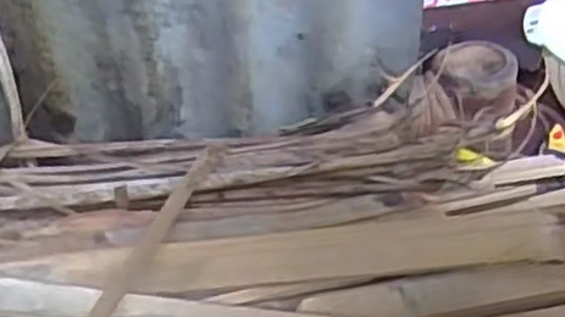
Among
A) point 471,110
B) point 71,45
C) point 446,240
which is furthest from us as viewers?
point 471,110

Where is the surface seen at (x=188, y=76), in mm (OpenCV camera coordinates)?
(-77, -68, 672)

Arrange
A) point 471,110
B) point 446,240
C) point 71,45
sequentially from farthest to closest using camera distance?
point 471,110
point 71,45
point 446,240

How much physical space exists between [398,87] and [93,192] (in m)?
0.252

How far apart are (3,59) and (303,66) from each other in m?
0.237

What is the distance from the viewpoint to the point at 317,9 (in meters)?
0.627

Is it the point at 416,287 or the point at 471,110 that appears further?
the point at 471,110

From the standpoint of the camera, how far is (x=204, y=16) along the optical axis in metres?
0.640

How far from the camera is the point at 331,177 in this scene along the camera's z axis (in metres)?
0.621

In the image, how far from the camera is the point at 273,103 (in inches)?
27.35

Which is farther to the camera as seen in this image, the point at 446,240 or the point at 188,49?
the point at 188,49

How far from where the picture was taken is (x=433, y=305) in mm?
602

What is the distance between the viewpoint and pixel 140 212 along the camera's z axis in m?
0.629

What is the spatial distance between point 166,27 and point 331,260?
0.727 ft

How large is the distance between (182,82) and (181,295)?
185mm

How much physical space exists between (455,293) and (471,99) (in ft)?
0.716

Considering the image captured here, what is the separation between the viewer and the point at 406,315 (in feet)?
1.958

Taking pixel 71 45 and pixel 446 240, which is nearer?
pixel 446 240

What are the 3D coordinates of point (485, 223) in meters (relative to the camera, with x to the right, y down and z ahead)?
(0.147, 0.047, 0.595)

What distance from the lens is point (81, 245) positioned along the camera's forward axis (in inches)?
24.19

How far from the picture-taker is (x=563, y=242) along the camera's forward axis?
567 mm

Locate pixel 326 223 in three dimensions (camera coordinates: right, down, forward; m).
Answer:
(0.033, 0.049, 0.615)

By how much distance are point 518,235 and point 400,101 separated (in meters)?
0.155
